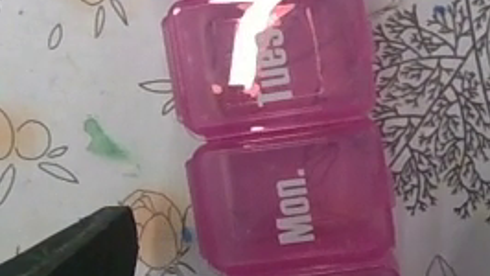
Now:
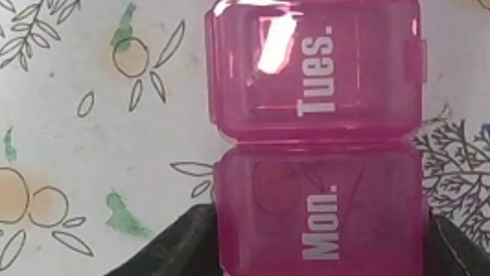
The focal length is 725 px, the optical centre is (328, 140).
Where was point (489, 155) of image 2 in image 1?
[445, 37]
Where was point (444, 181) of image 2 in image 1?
[404, 69]
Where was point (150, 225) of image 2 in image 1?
[126, 148]
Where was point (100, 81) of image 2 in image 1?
[65, 13]
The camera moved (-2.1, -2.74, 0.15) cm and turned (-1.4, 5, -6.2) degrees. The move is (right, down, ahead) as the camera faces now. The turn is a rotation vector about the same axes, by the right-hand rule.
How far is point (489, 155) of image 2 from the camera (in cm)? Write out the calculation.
In image 1: (445, 37)
Lens distortion: small
Without the rotation = (445, 37) rotated by (1.4, -5, 6.2) degrees = (393, 30)
Parallax in y = 30 - 155 = -125 px
Pixels from centre = 30 - 140 = -110 px
Depth = (focal length * move down - pixels from centre * move ahead) / parallax = (725 * (-2.74) - (-110) * 0.15) / (-125) = (-1986.5 - (-16.5)) / (-125) = -1970 / (-125) = 15.8 cm
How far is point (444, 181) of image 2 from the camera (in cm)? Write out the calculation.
In image 1: (404, 69)
Lens distortion: small
Without the rotation = (404, 69) rotated by (1.4, -5, 6.2) degrees = (349, 57)
Parallax in y = 57 - 181 = -124 px
Pixels from centre = 57 - 140 = -83 px
Depth = (focal length * move down - pixels from centre * move ahead) / parallax = (725 * (-2.74) - (-83) * 0.15) / (-124) = (-1986.5 - (-12.45)) / (-124) = -1974.05 / (-124) = 15.9 cm
